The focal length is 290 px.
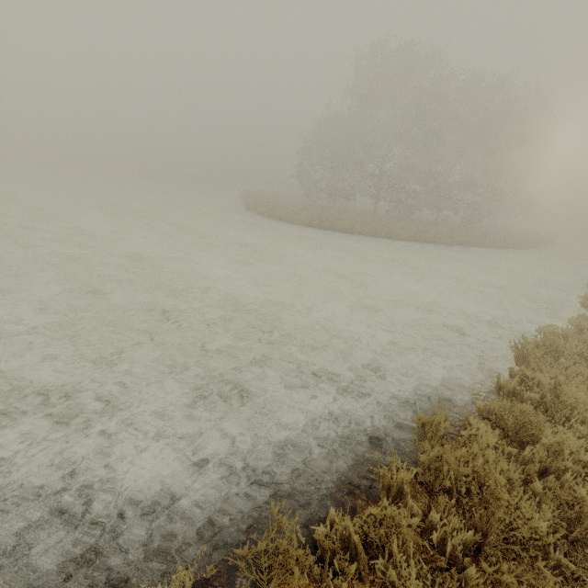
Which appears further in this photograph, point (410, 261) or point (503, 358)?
point (410, 261)

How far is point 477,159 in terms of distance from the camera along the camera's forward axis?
2739 centimetres

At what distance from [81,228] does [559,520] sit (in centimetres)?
1753

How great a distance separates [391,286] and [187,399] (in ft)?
30.3

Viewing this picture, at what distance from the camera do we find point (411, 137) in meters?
29.5

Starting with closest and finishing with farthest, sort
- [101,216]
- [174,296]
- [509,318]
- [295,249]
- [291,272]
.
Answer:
[174,296]
[509,318]
[291,272]
[295,249]
[101,216]

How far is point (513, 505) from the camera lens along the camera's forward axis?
9.49 feet

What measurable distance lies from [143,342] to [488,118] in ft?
109

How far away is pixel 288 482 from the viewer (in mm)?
3299

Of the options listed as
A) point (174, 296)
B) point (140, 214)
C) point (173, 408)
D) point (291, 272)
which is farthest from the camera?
point (140, 214)

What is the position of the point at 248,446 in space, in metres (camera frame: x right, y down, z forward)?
(-0.59, 1.96, 3.80)

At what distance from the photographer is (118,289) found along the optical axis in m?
8.13

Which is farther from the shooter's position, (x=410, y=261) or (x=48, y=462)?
(x=410, y=261)

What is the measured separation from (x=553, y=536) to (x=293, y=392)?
10.9ft

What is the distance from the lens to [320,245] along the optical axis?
16.8 meters

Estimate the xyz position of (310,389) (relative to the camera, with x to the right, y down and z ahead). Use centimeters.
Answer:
(28, 163, 505)

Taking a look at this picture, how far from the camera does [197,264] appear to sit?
11172mm

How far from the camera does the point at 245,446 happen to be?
379cm

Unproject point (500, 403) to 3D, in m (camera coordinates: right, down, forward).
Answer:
(3.11, 1.66, 4.43)

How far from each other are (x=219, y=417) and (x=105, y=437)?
141 centimetres

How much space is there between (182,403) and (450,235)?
82.6ft

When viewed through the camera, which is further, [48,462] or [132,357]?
[132,357]
